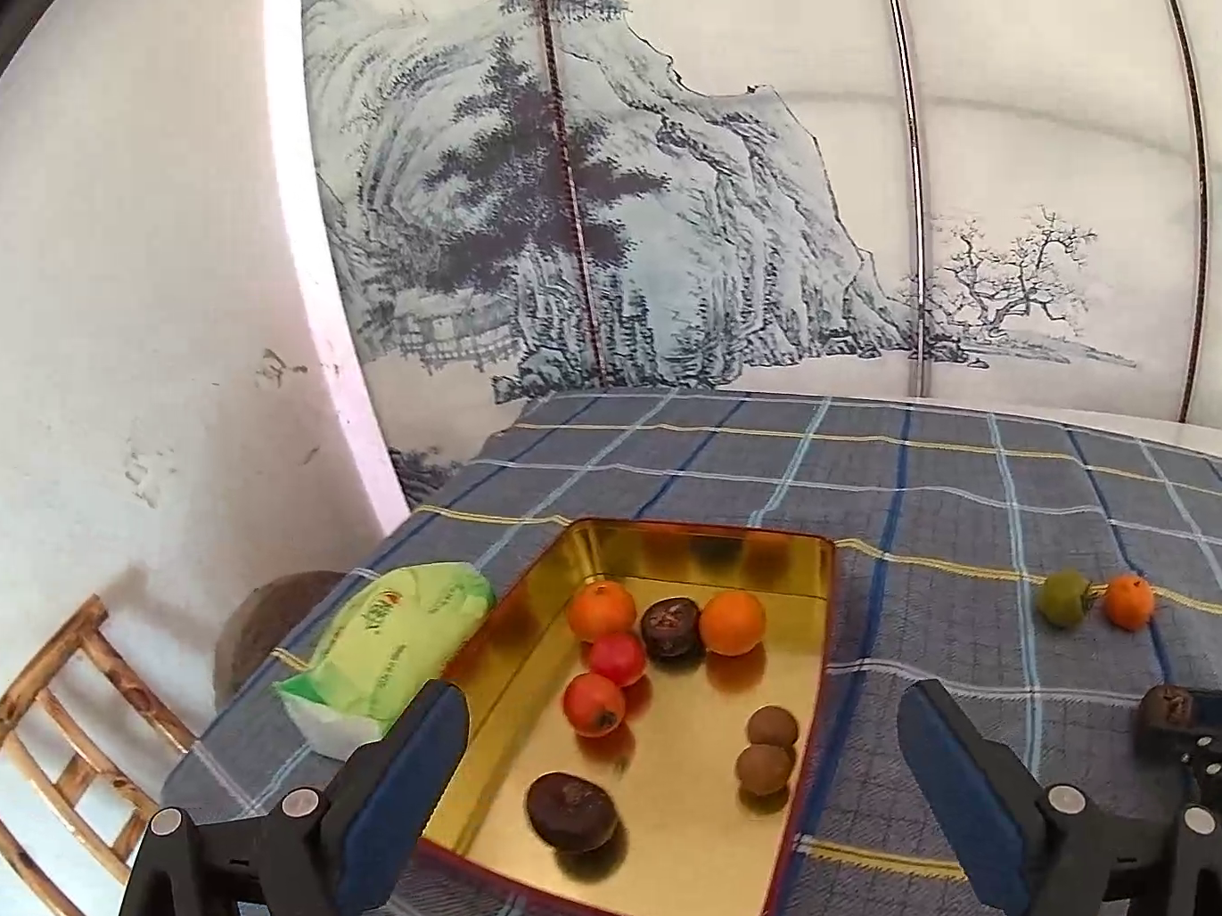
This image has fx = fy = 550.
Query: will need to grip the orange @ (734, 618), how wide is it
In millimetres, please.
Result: Looks like 37 mm.
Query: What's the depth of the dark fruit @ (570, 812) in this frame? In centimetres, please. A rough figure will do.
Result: It's roughly 20 cm from the lens.
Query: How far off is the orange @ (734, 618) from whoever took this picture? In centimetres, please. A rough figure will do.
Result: Roughly 30 cm.
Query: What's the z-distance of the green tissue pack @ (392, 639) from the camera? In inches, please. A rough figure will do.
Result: About 10 in from the camera.
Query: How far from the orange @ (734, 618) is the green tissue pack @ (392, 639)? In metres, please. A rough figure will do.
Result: Roughly 0.19 m.
